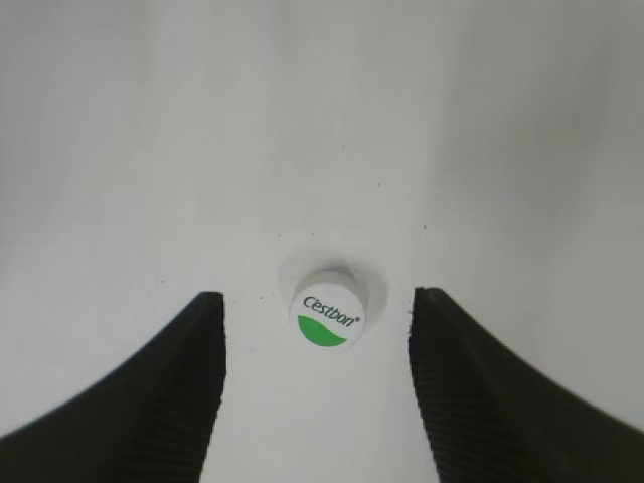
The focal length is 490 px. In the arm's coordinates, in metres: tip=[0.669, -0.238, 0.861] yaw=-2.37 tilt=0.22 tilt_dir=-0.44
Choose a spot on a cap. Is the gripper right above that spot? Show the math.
Cap: at (328, 318)
Going straight down, the gripper lands at: (325, 281)
Gap right in the picture ≈ 0.001 m
Gap up in the picture ≈ -0.012 m
Picture right, in the arm's axes = (cos(yaw), sin(yaw)) = (cos(-2.37), sin(-2.37)) = (-0.717, -0.697)
Picture up, in the arm's axes = (-sin(yaw), cos(yaw)) = (0.697, -0.717)
Move = gap right · picture right + gap up · picture up = 0.001 · (-0.717, -0.697) + (-0.012) · (0.697, -0.717) = (-0.009, 0.008) m
Target = tip + move = (0.669, -0.238) + (-0.009, 0.008) = (0.660, -0.230) m
Distance to move = √((-0.009)² + 0.008²) = 0.012 m
Lined up (within 0.02 m)? 0.012 < 0.02, so yes
